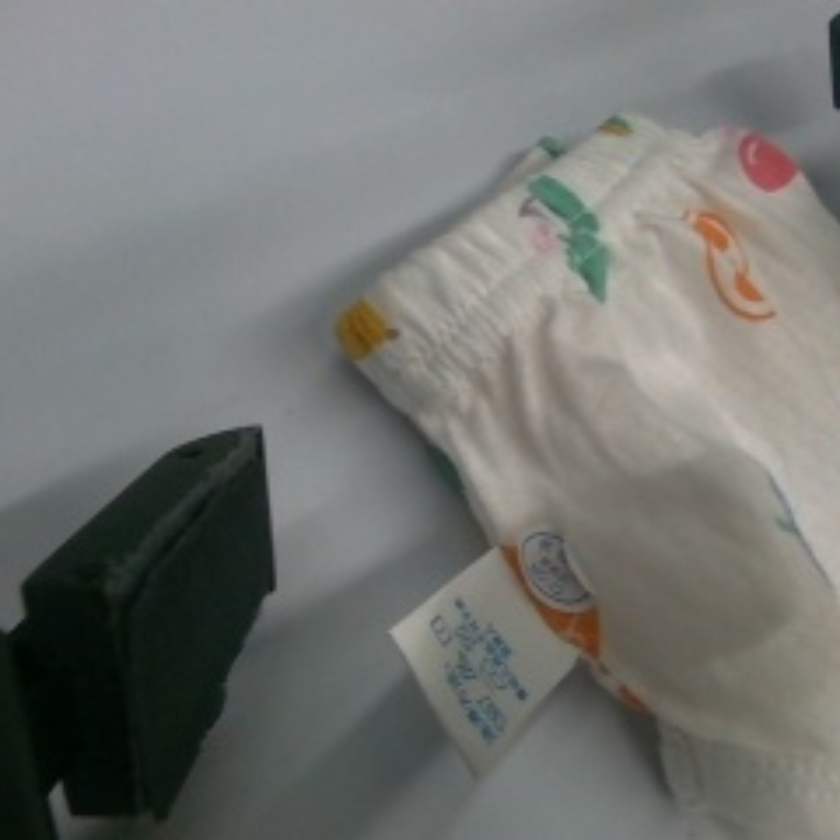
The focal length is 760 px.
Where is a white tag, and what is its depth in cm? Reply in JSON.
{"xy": [488, 656], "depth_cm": 11.1}
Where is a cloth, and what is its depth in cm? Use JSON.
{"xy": [642, 348], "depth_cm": 12.8}
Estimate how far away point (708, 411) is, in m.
0.13
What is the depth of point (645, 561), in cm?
11.3
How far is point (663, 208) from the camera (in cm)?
14.2
